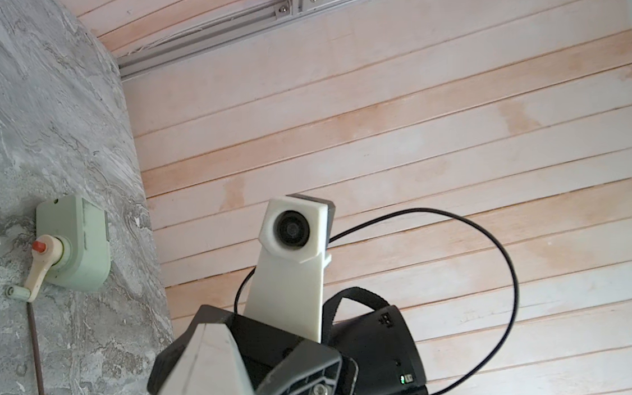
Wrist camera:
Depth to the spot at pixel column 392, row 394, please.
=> ~27.6 cm.
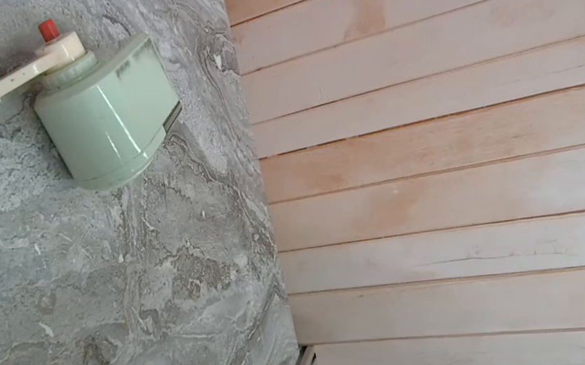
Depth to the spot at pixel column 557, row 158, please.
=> ~63.7 cm.
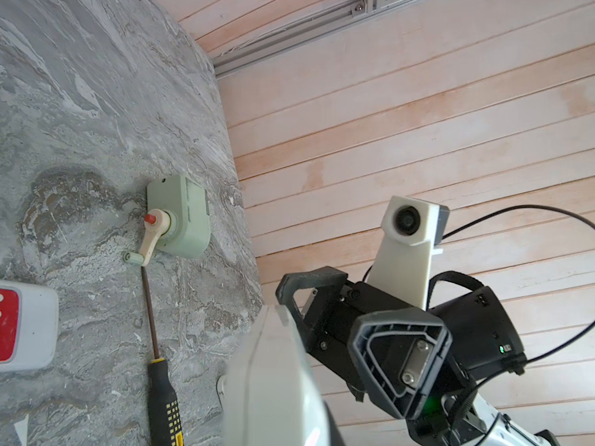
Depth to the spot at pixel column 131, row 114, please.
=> ~40.0 cm.
